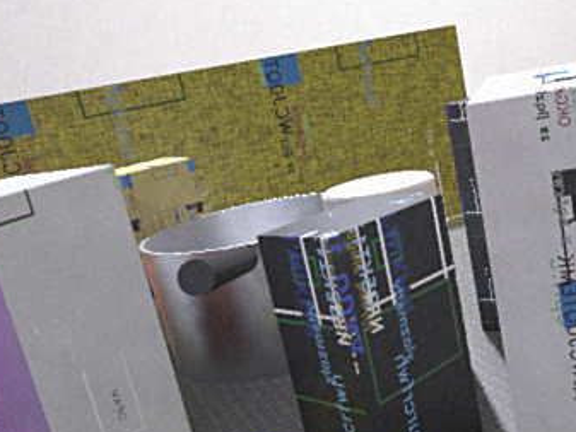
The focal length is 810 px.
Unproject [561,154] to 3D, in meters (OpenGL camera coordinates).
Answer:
(0.117, 0.027, -0.339)

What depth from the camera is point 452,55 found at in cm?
119.0

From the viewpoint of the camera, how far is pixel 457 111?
0.63 metres

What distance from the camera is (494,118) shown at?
1.127 ft

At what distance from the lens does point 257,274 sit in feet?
2.15

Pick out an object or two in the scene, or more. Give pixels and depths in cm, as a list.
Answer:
- box (60,403): 35.0 cm

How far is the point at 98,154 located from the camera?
1.07 m

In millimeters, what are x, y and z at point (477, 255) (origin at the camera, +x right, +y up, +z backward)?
(154, -31, -648)

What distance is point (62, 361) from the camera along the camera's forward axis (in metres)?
0.35

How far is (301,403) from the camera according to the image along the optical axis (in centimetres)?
47.1

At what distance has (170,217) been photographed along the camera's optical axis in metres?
0.82
